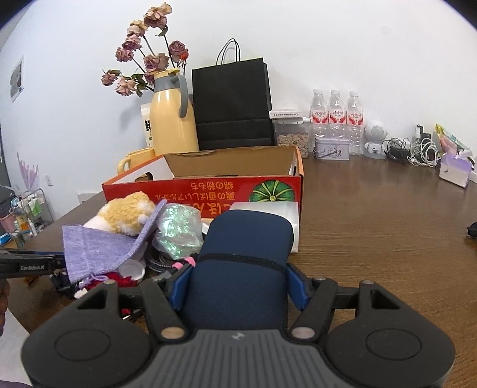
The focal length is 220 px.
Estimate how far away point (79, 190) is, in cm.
114.1
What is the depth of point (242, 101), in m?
0.627
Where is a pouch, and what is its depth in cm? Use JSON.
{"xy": [97, 247], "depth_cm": 20.1}
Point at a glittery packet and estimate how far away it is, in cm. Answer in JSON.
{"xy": [179, 229], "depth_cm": 22.5}
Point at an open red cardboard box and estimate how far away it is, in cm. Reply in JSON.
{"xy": [209, 191], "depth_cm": 29.2}
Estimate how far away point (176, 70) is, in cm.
51.6
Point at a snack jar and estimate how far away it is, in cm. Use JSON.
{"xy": [290, 133], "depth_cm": 62.8}
